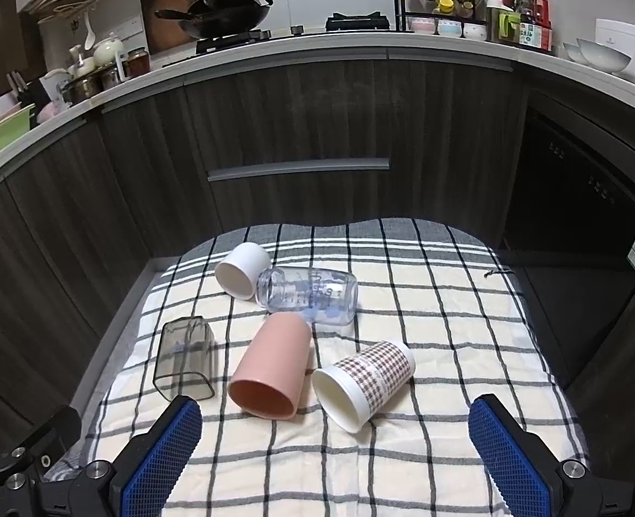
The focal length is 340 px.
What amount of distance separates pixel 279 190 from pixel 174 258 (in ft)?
1.860

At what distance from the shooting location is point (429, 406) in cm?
32.4

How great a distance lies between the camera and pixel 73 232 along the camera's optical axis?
88.6 cm

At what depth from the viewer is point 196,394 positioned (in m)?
0.362

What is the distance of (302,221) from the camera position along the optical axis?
1161 millimetres

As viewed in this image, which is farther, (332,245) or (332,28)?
(332,28)

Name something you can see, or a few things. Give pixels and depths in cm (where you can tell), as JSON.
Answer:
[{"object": "plaid paper cup", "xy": [364, 381], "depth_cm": 29.5}, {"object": "white cup", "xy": [242, 269], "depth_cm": 45.6}, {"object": "pink cup", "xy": [270, 365], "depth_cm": 31.6}, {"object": "clear bottle", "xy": [310, 294]}, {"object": "smoky square cup", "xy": [185, 359], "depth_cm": 34.6}, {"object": "checked cloth", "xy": [330, 500], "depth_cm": 25.5}]

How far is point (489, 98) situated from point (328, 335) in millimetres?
838

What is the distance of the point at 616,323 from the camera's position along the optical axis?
0.430m

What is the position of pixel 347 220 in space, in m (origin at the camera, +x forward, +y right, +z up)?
(1.142, 0.103, 0.129)

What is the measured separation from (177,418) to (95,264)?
116.7 centimetres

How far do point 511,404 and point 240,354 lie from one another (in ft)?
1.107

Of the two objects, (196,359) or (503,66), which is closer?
(196,359)

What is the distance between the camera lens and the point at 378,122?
91.5cm

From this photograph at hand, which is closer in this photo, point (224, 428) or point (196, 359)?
point (224, 428)

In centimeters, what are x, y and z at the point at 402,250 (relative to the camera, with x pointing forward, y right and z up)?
(54.3, 14.0, 1.4)

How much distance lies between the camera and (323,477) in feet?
0.905

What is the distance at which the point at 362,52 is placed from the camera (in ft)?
2.589
